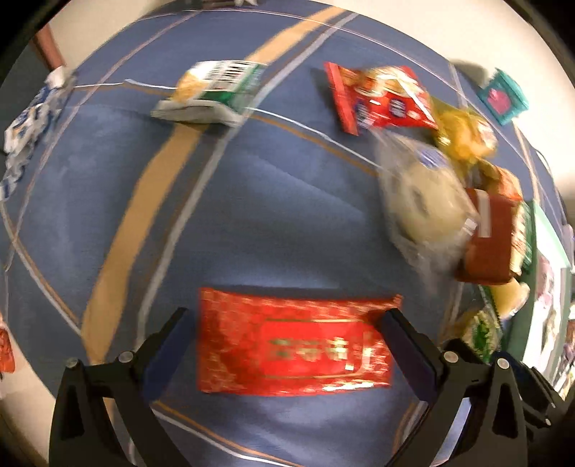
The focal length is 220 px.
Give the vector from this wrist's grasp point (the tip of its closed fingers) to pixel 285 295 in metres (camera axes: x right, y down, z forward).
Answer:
(0.000, -0.013, -0.032)

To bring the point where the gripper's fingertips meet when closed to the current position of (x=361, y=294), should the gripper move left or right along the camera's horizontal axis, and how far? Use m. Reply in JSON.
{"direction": "right", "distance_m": 0.037}

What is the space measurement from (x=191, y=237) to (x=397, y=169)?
122mm

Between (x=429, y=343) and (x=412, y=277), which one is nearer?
(x=429, y=343)

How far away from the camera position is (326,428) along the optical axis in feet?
0.286

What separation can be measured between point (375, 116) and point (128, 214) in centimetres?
16.0

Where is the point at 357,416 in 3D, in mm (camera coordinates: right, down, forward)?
(39, 93, 90)

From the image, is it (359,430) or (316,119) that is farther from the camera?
(316,119)

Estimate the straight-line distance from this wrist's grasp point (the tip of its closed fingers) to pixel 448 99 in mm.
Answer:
256

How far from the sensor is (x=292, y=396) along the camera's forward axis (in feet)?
0.295

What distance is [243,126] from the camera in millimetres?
112

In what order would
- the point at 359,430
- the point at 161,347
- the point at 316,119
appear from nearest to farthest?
the point at 161,347 → the point at 359,430 → the point at 316,119

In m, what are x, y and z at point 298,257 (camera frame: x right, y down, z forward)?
(0.005, 0.005, 0.102)

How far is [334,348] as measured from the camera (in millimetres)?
93

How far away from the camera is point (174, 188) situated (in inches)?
4.02

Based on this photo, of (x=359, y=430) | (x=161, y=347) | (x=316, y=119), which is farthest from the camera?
(x=316, y=119)

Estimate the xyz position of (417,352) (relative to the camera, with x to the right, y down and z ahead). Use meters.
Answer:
(0.050, 0.041, 0.067)

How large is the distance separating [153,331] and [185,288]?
0.029 m

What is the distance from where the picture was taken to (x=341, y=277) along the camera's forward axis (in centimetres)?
10.3

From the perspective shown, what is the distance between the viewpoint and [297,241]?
0.103 metres

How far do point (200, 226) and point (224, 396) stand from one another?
0.277 feet

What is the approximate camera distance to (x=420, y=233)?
0.357ft

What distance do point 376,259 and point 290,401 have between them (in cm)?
8.4

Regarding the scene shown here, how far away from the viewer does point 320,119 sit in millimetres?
119

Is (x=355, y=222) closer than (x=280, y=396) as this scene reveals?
No

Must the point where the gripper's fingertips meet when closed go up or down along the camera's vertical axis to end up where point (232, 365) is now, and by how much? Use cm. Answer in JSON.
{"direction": "down", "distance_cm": 1.9}

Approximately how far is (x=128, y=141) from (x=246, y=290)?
0.123m
